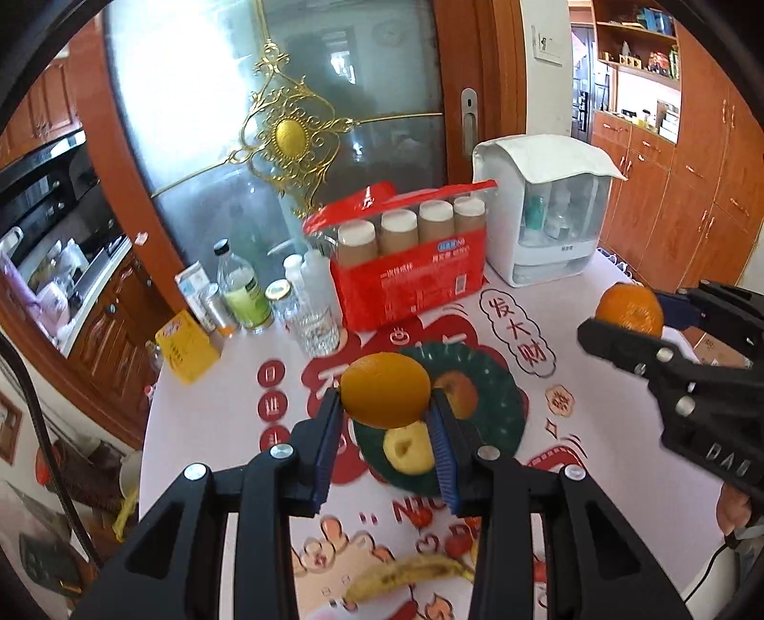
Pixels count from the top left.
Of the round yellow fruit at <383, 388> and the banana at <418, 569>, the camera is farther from the banana.
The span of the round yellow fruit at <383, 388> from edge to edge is 0.035 m.
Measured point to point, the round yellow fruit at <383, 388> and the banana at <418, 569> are 0.282 m apart.
